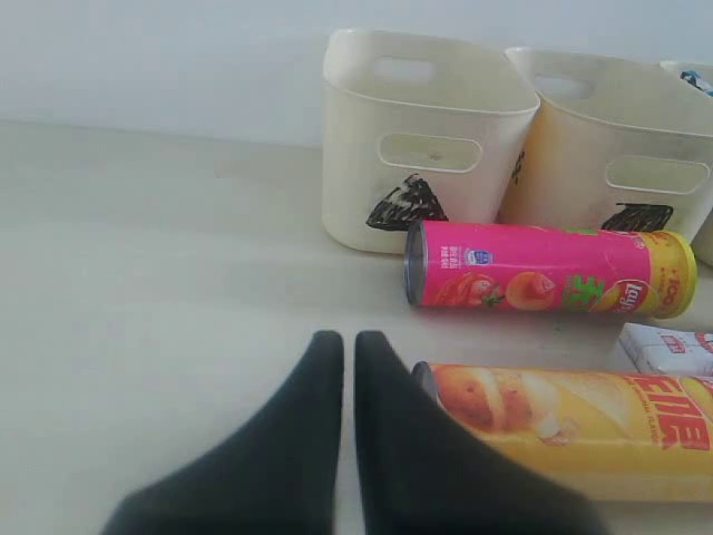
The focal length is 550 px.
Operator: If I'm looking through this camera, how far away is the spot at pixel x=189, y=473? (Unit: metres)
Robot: around 0.06 m
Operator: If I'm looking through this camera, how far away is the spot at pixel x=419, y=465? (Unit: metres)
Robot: around 0.06 m
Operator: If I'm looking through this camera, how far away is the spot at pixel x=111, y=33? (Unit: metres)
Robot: around 0.61 m
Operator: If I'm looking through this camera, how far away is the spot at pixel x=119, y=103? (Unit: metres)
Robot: around 0.65 m
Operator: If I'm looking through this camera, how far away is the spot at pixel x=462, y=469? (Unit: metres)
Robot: around 0.06 m
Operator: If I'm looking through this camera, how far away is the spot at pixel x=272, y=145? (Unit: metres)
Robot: around 0.67 m
